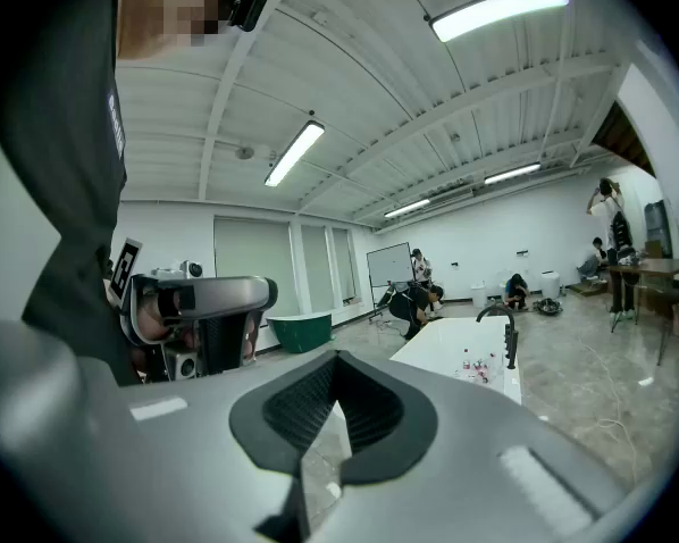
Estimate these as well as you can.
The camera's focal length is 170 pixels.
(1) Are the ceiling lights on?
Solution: Yes, they're on.
(2) If you measured straight from the spot at <467, 350> to the point at <293, 153> with a ruler, what would you get? Answer in meters. Roughly is fine. Reply in plain English.
Solution: Between the spot at <467, 350> and the point at <293, 153>, the distance is 2.7 metres.
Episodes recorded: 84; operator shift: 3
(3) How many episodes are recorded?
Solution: 84 episodes
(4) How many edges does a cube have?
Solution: A cube has 12 edges.
(5) What's the depth to the spot at <467, 350>? Answer in meters. Roughly is fine. Reply in plain English.
Solution: Measured from the camera, the spot at <467, 350> is 1.3 metres away.
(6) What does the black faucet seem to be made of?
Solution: It seems to be made of metal with a black finish.
(7) I want to know how far the point at <474, 166> is from the camera. Answer in meters. Roughly is fine. Reply in plain English.
Solution: The point at <474, 166> is at a depth of 2.4 metres.
(8) Q: distance between the point at <357, 325> and the point at <252, 266>? Answer in meters. Roughly is fine. Reply in plain English.
Solution: The point at <357, 325> and the point at <252, 266> are 2.8 metres apart.
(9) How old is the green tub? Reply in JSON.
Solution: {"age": null, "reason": "can't tell from the photo"}
